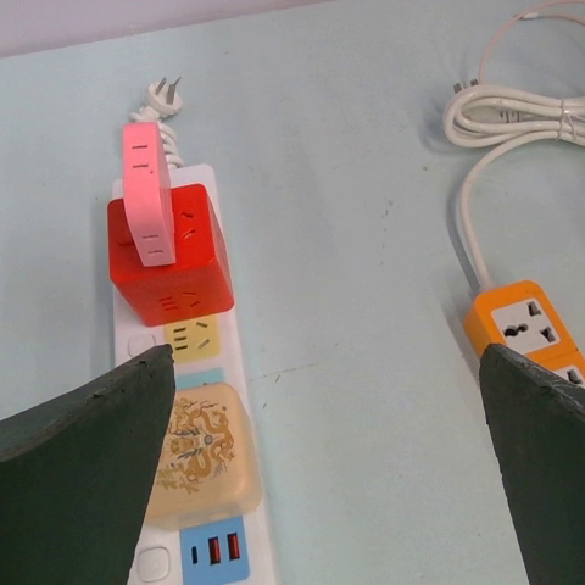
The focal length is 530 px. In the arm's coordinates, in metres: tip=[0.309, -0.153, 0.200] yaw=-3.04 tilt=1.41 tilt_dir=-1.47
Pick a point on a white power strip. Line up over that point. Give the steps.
White power strip: at (256, 518)
Going straight down, the gripper lands at: (333, 489)
Error right in the picture ~ -0.041 m
Error up in the picture ~ -0.020 m
Picture right, in the arm's axes = (cos(yaw), sin(yaw)) = (cos(-3.04), sin(-3.04)) = (-0.995, -0.101)
Picture up, in the arm's axes = (-sin(yaw), cos(yaw)) = (0.101, -0.995)
Move = error right * picture right + error up * picture up = -0.041 * (-0.995, -0.101) + (-0.020) * (0.101, -0.995) = (0.039, 0.024) m
Target = tip + move = (0.309, -0.153) + (0.039, 0.024) = (0.348, -0.129) m
Distance to move = sqrt(0.039**2 + 0.024**2) = 0.046 m
Lined up before moving (within 0.02 m)? 0.046 >= 0.02, so no
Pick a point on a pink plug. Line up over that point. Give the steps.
Pink plug: at (148, 207)
Going straight down, the gripper lands at: (333, 489)
Error right in the picture ~ -0.084 m
Error up in the picture ~ 0.099 m
Picture right, in the arm's axes = (cos(yaw), sin(yaw)) = (cos(-3.04), sin(-3.04)) = (-0.995, -0.101)
Picture up, in the arm's axes = (-sin(yaw), cos(yaw)) = (0.101, -0.995)
Move = error right * picture right + error up * picture up = -0.084 * (-0.995, -0.101) + 0.099 * (0.101, -0.995) = (0.094, -0.090) m
Target = tip + move = (0.309, -0.153) + (0.094, -0.090) = (0.403, -0.243) m
Distance to move = sqrt(0.094**2 + (-0.090)**2) = 0.130 m
Lined up before moving (within 0.02 m)? 0.130 >= 0.02, so no
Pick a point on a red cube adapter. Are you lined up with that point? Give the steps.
Red cube adapter: at (171, 256)
Going straight down, the gripper lands at: (333, 489)
Error right in the picture ~ -0.084 m
Error up in the picture ~ 0.097 m
Picture right, in the arm's axes = (cos(yaw), sin(yaw)) = (cos(-3.04), sin(-3.04)) = (-0.995, -0.101)
Picture up, in the arm's axes = (-sin(yaw), cos(yaw)) = (0.101, -0.995)
Move = error right * picture right + error up * picture up = -0.084 * (-0.995, -0.101) + 0.097 * (0.101, -0.995) = (0.093, -0.088) m
Target = tip + move = (0.309, -0.153) + (0.093, -0.088) = (0.402, -0.241) m
Distance to move = sqrt(0.093**2 + (-0.088)**2) = 0.128 m
Lined up (within 0.02 m)? 0.128 >= 0.02, so no
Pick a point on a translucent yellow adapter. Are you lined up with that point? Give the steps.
Translucent yellow adapter: at (199, 457)
Going straight down, the gripper lands at: (333, 489)
Error right in the picture ~ -0.061 m
Error up in the picture ~ -0.002 m
Picture right, in the arm's axes = (cos(yaw), sin(yaw)) = (cos(-3.04), sin(-3.04)) = (-0.995, -0.101)
Picture up, in the arm's axes = (-sin(yaw), cos(yaw)) = (0.101, -0.995)
Move = error right * picture right + error up * picture up = -0.061 * (-0.995, -0.101) + (-0.002) * (0.101, -0.995) = (0.060, 0.008) m
Target = tip + move = (0.309, -0.153) + (0.060, 0.008) = (0.369, -0.145) m
Distance to move = sqrt(0.060**2 + 0.008**2) = 0.061 m
Lined up (within 0.02 m)? 0.061 >= 0.02, so no
